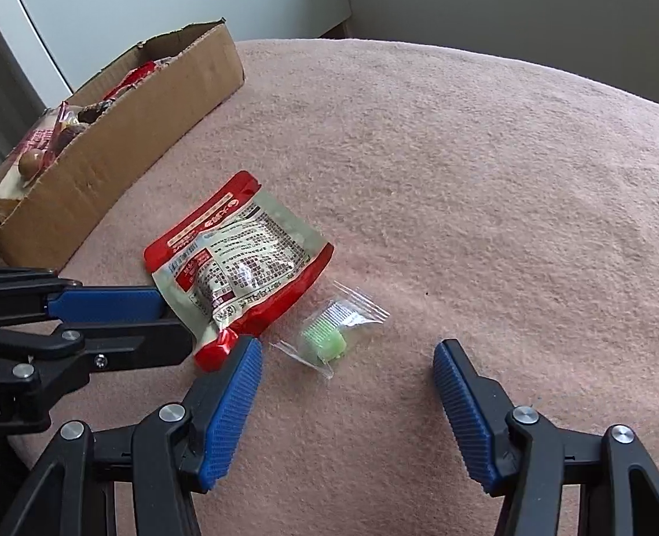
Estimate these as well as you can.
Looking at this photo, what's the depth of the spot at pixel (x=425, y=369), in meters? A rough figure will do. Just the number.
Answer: 0.12
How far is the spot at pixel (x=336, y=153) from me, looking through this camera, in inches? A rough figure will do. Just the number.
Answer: 8
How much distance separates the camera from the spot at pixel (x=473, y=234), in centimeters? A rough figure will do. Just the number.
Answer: 15
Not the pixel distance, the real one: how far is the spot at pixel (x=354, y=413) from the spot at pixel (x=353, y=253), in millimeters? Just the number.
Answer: 71
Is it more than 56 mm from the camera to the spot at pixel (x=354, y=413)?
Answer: Yes.
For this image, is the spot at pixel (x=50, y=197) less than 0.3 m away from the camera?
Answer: Yes.
